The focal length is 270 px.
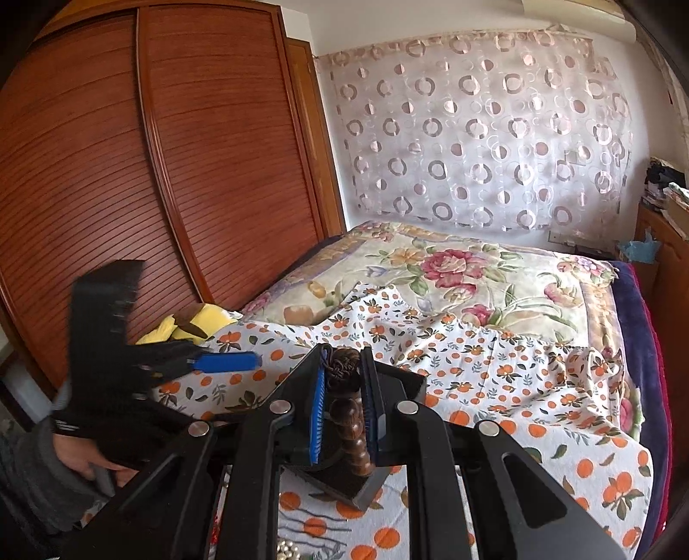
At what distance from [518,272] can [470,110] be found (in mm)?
1237

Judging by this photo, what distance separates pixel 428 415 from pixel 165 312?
0.978 meters

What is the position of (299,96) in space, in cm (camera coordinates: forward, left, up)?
(103.1, 21.1, 95.0)

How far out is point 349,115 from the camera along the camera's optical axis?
71.30 inches

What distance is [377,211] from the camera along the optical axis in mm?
2176

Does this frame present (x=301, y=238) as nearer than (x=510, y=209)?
Yes

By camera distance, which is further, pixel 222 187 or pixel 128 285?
pixel 222 187

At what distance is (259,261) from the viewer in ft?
3.567

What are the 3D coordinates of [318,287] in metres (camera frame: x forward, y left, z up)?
(0.944, 0.088, 0.011)

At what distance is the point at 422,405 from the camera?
7.9cm

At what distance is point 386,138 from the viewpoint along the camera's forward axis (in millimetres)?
1780

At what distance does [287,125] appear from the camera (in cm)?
104.6

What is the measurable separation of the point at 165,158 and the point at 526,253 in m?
1.448

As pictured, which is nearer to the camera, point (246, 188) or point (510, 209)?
point (246, 188)

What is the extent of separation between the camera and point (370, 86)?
5.164 ft

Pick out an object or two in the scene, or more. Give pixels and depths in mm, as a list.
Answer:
- wooden wardrobe (172, 172): 690 mm

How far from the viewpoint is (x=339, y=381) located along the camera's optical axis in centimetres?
11.2

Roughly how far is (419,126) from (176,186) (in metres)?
1.638
